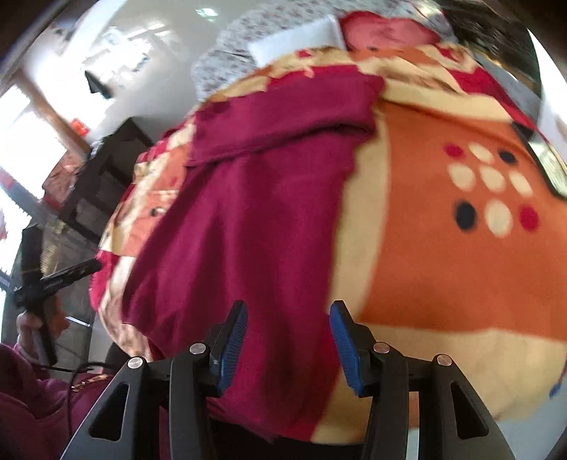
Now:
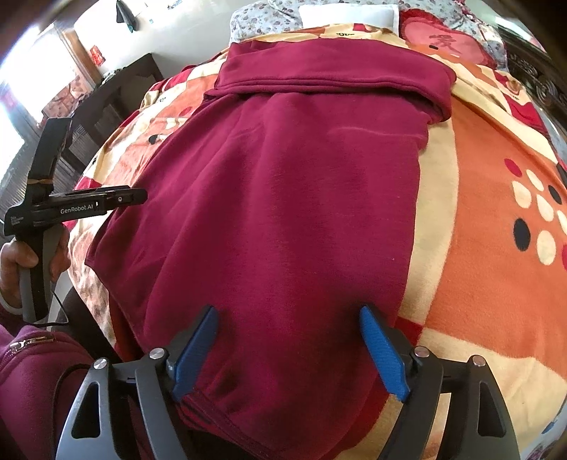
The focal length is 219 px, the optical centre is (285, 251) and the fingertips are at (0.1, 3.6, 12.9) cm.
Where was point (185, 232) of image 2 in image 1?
[191, 286]
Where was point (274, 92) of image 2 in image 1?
[234, 157]
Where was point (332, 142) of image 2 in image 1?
[279, 195]
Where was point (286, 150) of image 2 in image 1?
[248, 212]
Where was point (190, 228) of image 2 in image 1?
[194, 283]
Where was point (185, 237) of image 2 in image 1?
[192, 290]
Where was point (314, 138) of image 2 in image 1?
[267, 195]
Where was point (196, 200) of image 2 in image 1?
[193, 263]
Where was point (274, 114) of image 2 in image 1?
[237, 179]
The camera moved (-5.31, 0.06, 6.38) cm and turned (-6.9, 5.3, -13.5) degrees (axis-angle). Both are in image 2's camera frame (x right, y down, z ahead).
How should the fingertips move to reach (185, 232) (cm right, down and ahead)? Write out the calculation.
Match in image 1: (191, 286)
Lens distortion: too large to triangulate
Depth by eye ≈ 14.3 cm
Right of the camera ≈ -7.1 cm
Down from the camera ≈ -1.3 cm
Offset = (right, down, depth) - fingertips = (-7.1, -1.3, 14.3) - (0.1, 3.6, 12.9) = (-7.2, -4.9, 1.4) cm
Is that point where the fingertips would close? no
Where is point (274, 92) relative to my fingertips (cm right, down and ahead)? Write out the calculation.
Match in image 1: (234, 157)
Lens distortion: significant, but it mostly cancels in the depth
Without the rotation = (234, 157) rotated by (6.9, -5.3, 13.5) degrees = (237, 109)
Shift in x = 237 - 274 = -37 px
Pixels from centre = 237 - 285 = -48 px
Depth = (focal length × move right - pixels from centre × move ahead) / shift = (219 × (-5.31) - (-48) × 6.38) / (-37) = (-1162.89 - (-306.24)) / (-37) = -856.65 / (-37) = 23.2 cm
Right of the camera ≈ -1.4 cm
Down from the camera ≈ -20.9 cm
Offset = (right, down, depth) - fingertips = (-1.4, -20.9, 23.2) - (0.1, 3.6, 12.9) = (-1.5, -24.5, 10.3) cm
Is that point where the fingertips would close? no
